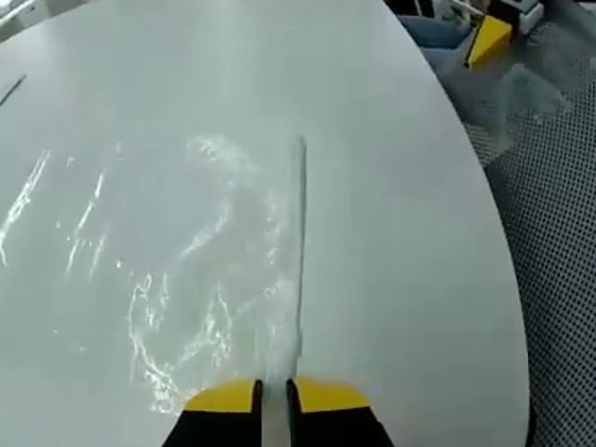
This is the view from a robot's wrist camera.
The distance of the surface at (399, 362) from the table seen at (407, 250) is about 6.1 cm.
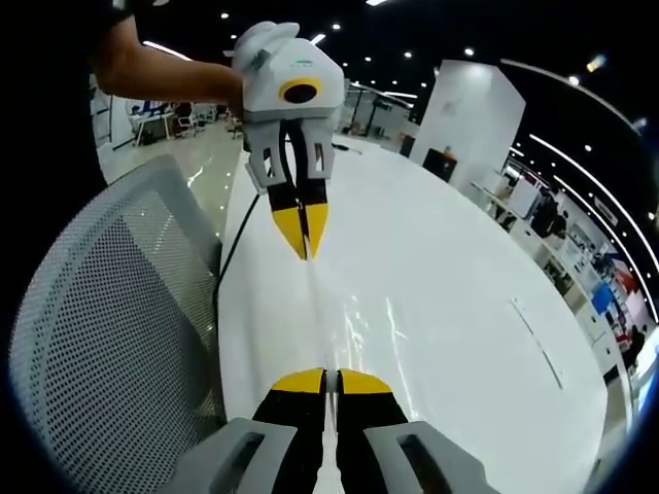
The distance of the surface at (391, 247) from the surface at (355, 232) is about 7.7 cm.
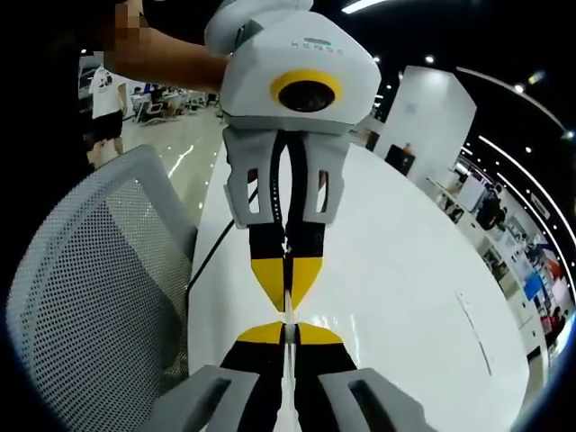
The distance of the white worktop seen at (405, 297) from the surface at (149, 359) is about 39.8 cm.
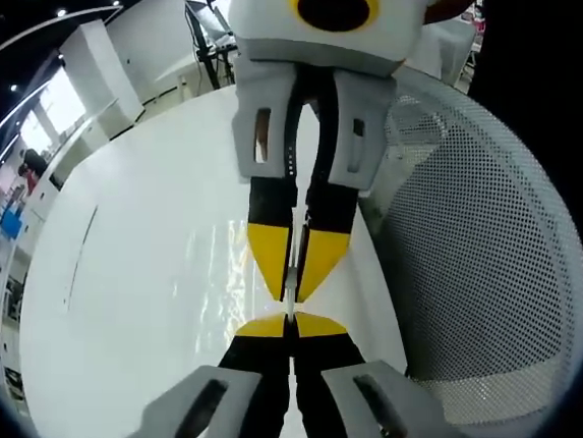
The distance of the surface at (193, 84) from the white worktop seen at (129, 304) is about 262.0 cm.
